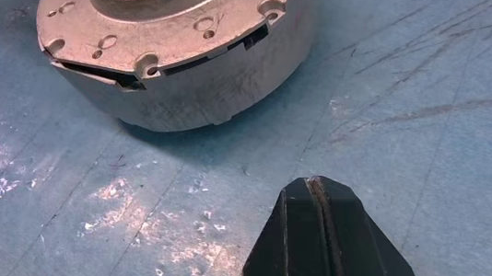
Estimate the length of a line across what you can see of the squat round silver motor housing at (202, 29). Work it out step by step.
Physical size ~ 9.1 cm
Edges: (38, 29), (313, 29)
Size in pixels = 313 - 38 = 275 px
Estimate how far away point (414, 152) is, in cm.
11.3
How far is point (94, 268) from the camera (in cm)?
11.3
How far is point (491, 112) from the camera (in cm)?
11.5
